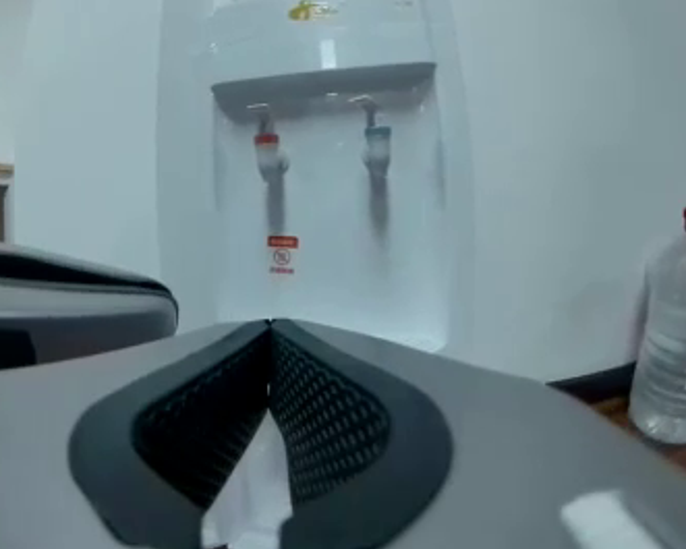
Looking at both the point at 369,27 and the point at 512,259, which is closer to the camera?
the point at 369,27

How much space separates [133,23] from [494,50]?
813 mm

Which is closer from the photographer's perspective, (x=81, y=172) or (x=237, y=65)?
(x=237, y=65)

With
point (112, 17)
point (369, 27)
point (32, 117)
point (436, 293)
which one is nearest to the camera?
point (369, 27)

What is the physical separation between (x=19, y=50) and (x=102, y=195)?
38.24 inches

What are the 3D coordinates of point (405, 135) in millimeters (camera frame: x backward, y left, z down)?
(-311, -71, -142)

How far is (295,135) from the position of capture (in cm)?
31.5

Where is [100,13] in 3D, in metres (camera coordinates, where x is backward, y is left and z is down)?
(-0.406, 0.554, -0.570)

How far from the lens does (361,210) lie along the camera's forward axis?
0.335 metres

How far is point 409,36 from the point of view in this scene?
252 mm

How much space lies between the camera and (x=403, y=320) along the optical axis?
1.184 ft

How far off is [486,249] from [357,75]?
505 mm

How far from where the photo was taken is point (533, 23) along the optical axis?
21.05 inches

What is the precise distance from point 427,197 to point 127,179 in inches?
21.47

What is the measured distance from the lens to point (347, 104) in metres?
0.305

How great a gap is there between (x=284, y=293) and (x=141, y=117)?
0.458 metres

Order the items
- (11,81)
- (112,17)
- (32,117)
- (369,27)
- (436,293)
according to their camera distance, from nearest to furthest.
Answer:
1. (369,27)
2. (436,293)
3. (112,17)
4. (32,117)
5. (11,81)

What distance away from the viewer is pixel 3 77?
600 mm

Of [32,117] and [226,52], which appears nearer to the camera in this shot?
[226,52]

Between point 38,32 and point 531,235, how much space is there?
136.6 cm

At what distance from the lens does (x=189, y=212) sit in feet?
2.031

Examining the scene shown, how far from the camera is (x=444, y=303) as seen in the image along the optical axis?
0.332 m

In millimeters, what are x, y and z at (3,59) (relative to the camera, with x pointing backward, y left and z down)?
(-576, 1347, -746)
